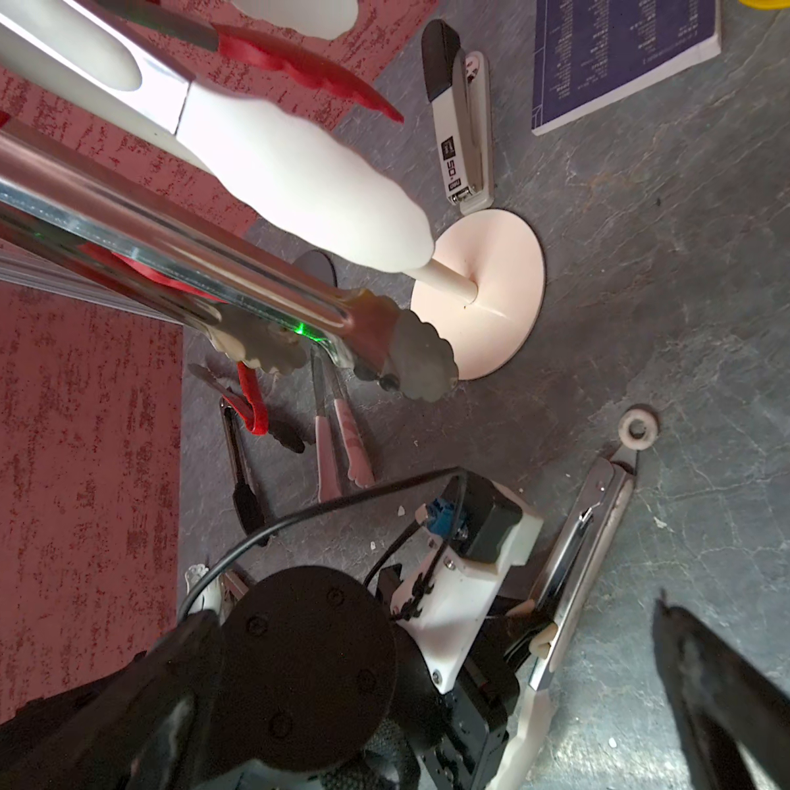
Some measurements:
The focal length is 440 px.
[INFO] jaw alignment to the book: right: 4.9 inches, up: 5.9 inches
[INFO] the book forward separation from fingertips along the gripper's axis: 13.0 inches
